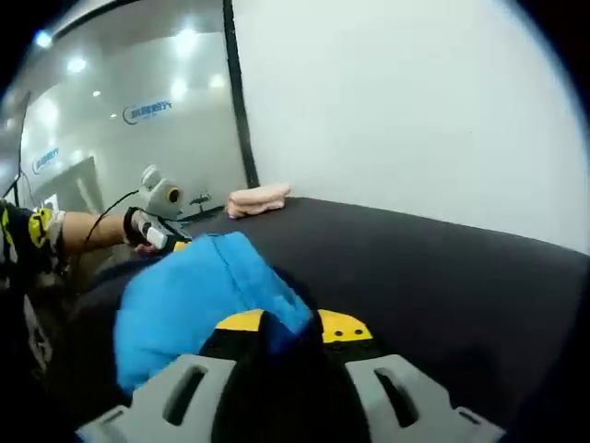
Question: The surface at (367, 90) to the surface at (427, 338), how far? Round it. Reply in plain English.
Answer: Looks like 43 centimeters.

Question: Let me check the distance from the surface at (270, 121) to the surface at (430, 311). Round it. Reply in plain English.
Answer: Roughly 73 centimeters in a straight line.

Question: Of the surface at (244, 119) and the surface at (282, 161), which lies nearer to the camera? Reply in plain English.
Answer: The surface at (282, 161) sits closer.

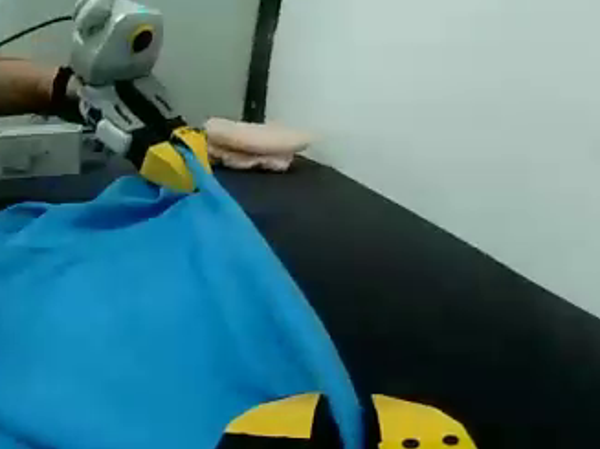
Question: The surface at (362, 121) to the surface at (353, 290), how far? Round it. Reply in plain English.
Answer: Looks like 38 centimeters.

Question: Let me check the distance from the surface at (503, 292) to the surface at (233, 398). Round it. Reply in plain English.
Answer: Roughly 28 centimeters in a straight line.

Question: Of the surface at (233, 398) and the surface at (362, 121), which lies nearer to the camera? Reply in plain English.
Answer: The surface at (233, 398) sits closer.

